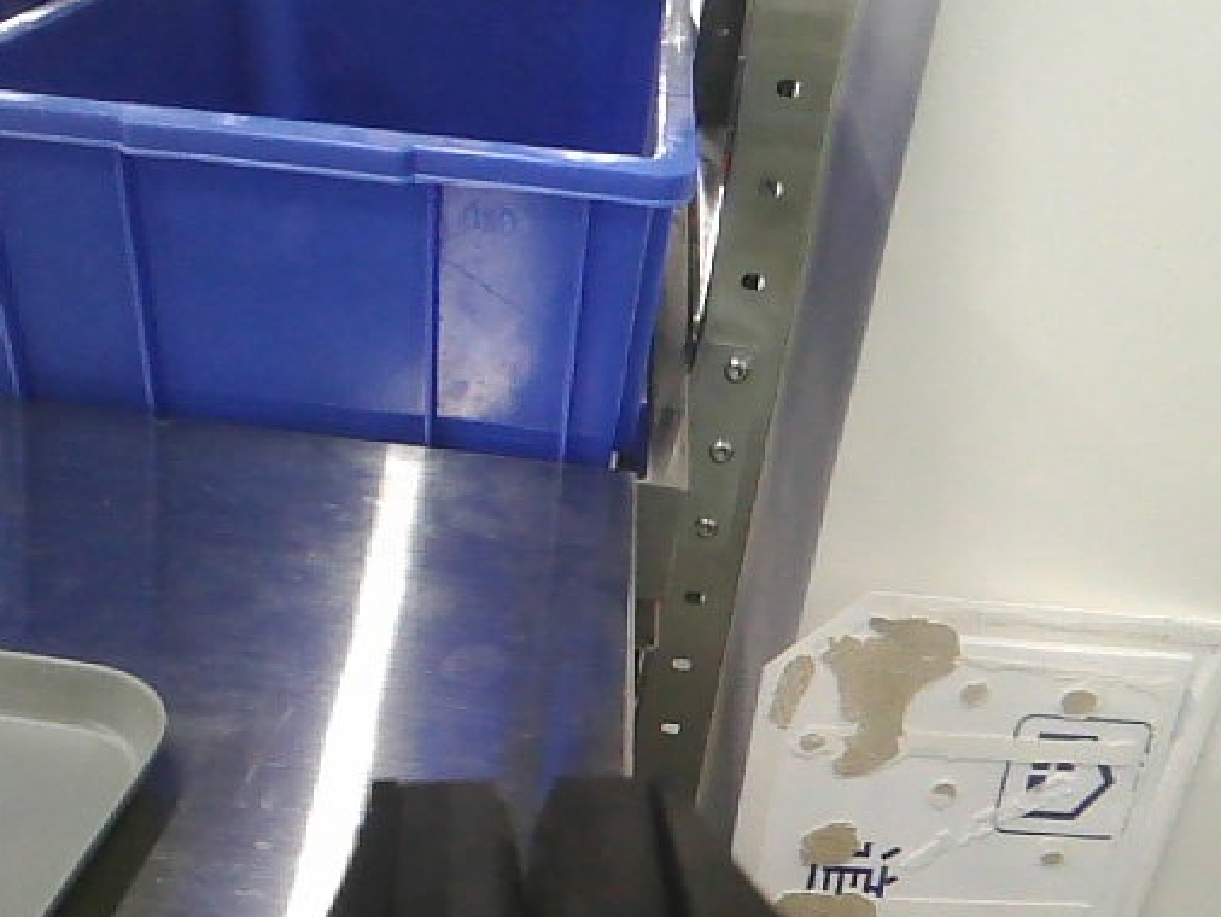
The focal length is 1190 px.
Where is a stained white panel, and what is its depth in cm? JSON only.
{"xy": [980, 797], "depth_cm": 84.6}
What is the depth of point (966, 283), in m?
0.688
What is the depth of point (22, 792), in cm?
32.0
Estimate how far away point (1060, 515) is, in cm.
75.4
